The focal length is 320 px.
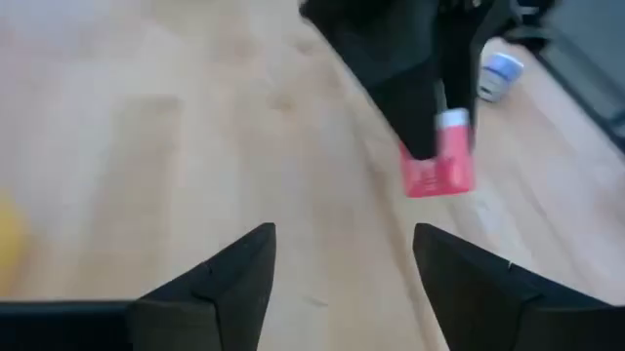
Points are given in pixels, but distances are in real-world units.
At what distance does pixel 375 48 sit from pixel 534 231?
0.598 feet

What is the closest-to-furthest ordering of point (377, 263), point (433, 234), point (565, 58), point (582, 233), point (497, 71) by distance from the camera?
point (433, 234) → point (377, 263) → point (582, 233) → point (497, 71) → point (565, 58)

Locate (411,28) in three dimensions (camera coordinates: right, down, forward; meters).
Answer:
(0.035, -0.054, 0.113)

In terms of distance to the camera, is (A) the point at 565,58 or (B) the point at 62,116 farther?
(A) the point at 565,58

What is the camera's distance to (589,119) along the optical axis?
0.295 meters

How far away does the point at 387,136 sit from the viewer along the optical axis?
25.6cm

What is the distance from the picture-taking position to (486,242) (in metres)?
0.208

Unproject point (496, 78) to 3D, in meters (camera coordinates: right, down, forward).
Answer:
(0.160, -0.089, 0.277)

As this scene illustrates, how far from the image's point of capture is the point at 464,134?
0.422 ft

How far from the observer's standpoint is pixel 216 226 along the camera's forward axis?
0.645 ft

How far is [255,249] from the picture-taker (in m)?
0.083

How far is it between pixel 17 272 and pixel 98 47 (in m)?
0.208

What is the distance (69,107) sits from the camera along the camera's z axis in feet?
0.787

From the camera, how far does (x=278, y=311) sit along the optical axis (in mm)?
171

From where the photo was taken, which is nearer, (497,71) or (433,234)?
(433,234)

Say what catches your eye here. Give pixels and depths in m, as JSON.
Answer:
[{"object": "plug", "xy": [439, 169], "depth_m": 0.129}]

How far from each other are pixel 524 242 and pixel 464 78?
13.3 cm

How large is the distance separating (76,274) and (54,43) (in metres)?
0.231
